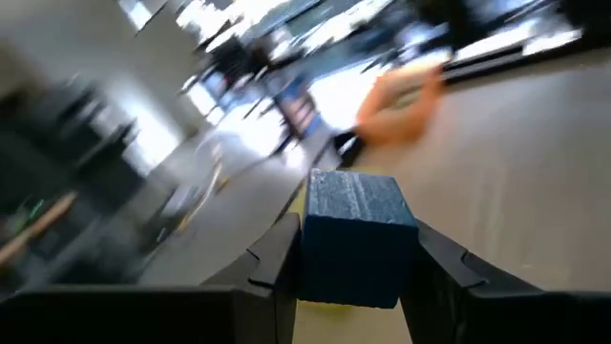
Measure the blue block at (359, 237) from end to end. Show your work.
Real size: about 4.0 cm
Edge pixels: (353, 304), (366, 174)
Apparent size = sqrt((366 - 353)^2 + (304 - 174)^2) = 131 px
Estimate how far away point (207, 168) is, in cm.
374.8
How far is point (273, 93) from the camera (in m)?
2.866
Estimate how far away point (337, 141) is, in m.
0.637
